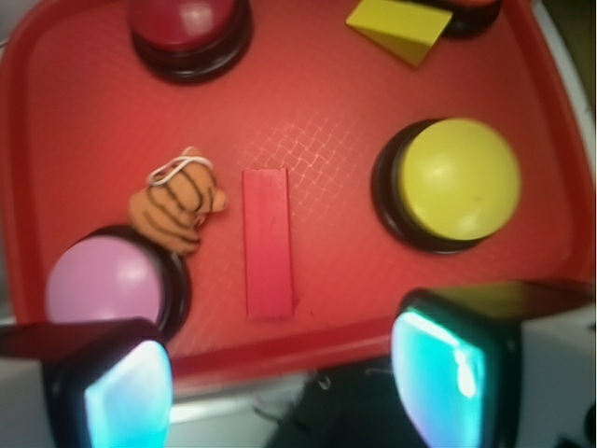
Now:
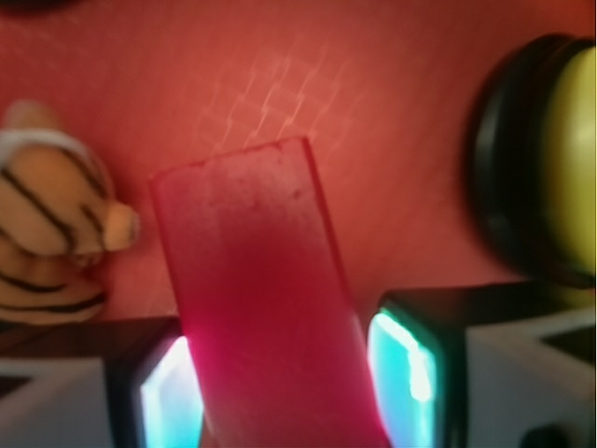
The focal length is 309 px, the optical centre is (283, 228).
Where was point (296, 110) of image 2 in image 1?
[292, 148]
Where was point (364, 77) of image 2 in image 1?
[328, 137]
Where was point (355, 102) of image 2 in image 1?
[322, 148]
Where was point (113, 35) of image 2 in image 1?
[211, 101]
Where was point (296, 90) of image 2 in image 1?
[294, 139]
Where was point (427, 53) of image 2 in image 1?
[361, 129]
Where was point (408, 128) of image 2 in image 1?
[347, 164]
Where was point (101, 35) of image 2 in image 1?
[205, 99]
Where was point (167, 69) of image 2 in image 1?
[235, 121]
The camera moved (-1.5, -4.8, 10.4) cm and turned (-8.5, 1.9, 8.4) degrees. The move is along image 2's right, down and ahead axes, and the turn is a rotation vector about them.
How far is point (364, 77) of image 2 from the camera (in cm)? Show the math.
In image 1: (328, 137)
Lens distortion: small
Corrected for the turn = (328, 137) rotated by (8.5, -1.9, -8.4) degrees = (302, 80)
Shift in x = 302 - 364 = -62 px
Pixels from centre = 302 - 283 = 19 px
Depth = (focal length * move right - pixels from centre * move ahead) / shift = (309 * (-1.5) - 19 * 10.4) / (-62) = (-463.5 - 197.6) / (-62) = -661.1 / (-62) = 10.7 cm
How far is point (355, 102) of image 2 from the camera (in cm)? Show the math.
In image 1: (322, 148)
Lens distortion: small
Corrected for the turn = (322, 148) rotated by (8.5, -1.9, -8.4) degrees = (297, 93)
Shift in x = 297 - 355 = -58 px
Pixels from centre = 297 - 283 = 14 px
Depth = (focal length * move right - pixels from centre * move ahead) / shift = (309 * (-1.5) - 14 * 10.4) / (-58) = (-463.5 - 145.6) / (-58) = -609.1 / (-58) = 10.5 cm
